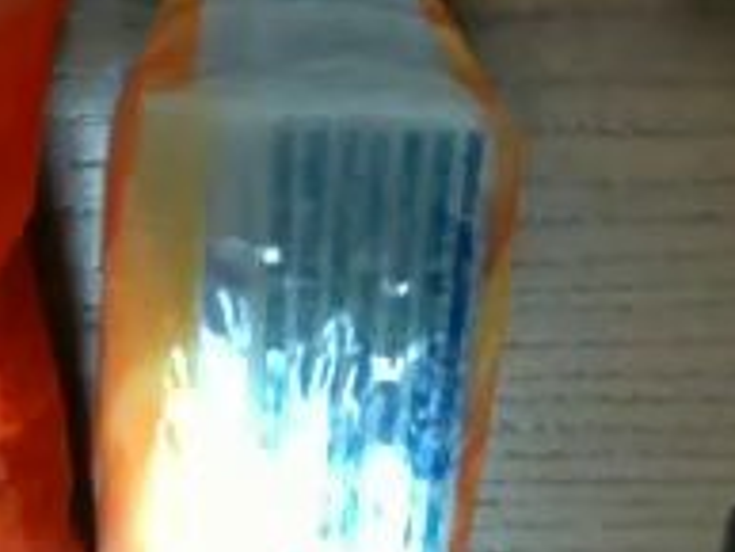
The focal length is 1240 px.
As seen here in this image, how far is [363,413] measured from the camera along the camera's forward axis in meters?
0.091

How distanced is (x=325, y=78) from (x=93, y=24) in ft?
0.172

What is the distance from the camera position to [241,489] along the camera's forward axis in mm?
93

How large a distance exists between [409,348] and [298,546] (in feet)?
0.061

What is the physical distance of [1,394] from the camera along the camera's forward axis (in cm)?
12.2

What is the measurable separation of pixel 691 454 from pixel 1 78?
0.096 metres

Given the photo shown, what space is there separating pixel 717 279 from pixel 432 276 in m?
0.071

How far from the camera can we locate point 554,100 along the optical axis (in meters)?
0.137

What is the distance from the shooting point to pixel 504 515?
0.162m

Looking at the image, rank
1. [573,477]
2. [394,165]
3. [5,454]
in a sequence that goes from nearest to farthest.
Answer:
[394,165], [5,454], [573,477]

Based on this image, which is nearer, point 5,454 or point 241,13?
point 241,13

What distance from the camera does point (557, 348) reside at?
151 mm

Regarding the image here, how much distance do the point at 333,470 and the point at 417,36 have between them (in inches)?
1.35

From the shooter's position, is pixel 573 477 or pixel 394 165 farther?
pixel 573 477

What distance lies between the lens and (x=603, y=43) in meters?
0.135

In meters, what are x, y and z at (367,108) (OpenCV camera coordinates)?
(0.000, -0.011, 0.084)

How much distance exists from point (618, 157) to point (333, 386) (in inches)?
2.47

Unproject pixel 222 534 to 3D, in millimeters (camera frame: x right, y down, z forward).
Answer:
(-11, 20, 95)

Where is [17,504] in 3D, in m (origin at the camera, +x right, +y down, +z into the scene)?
(-0.037, 0.024, 0.128)

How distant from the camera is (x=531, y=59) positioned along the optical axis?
0.135m

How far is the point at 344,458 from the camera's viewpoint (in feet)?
0.303

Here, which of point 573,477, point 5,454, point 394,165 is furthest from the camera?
point 573,477
